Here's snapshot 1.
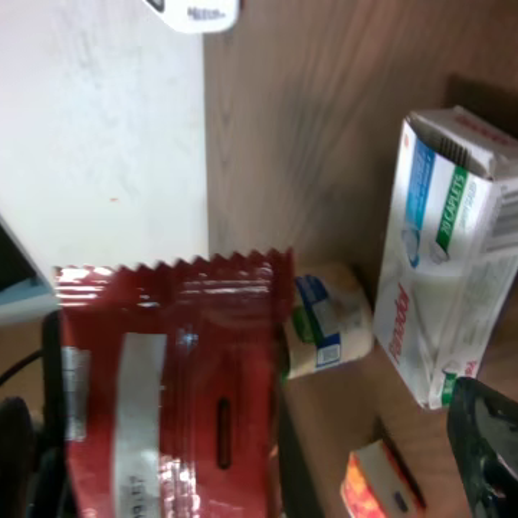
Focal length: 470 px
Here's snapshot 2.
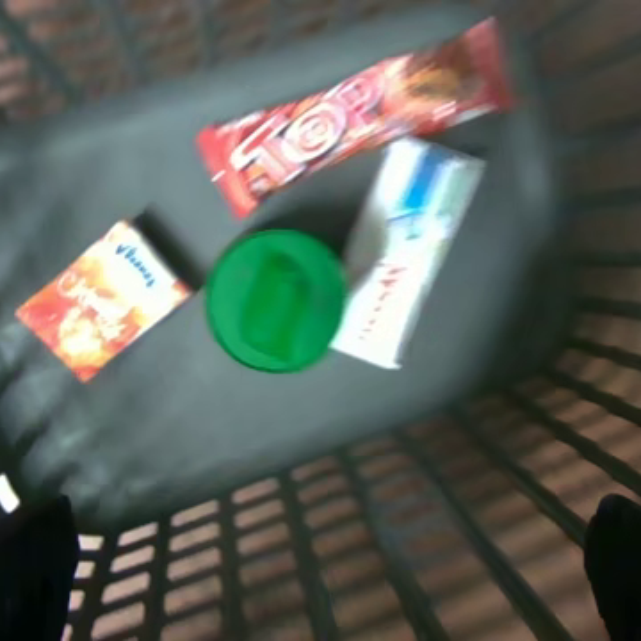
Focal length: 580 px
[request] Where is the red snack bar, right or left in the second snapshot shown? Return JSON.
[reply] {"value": "right"}
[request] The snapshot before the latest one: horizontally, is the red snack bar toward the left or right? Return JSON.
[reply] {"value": "left"}
